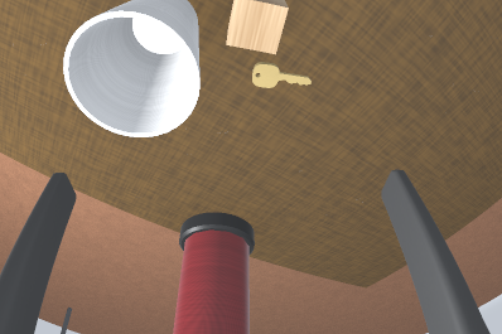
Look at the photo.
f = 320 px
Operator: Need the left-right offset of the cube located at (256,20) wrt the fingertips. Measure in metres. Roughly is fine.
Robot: 0.02 m to the right to line up with the cube located at (256,20).
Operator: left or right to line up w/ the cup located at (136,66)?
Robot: Left, that's it.
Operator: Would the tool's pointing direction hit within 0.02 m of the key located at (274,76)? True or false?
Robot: false
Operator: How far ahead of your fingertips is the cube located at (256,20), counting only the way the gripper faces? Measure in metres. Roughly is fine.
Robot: I'd say 0.12 m.
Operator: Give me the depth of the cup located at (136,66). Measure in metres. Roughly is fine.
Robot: Depth: 0.21 m.
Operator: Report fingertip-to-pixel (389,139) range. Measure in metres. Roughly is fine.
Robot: roughly 0.23 m
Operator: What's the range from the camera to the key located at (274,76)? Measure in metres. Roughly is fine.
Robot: Depth: 0.23 m.
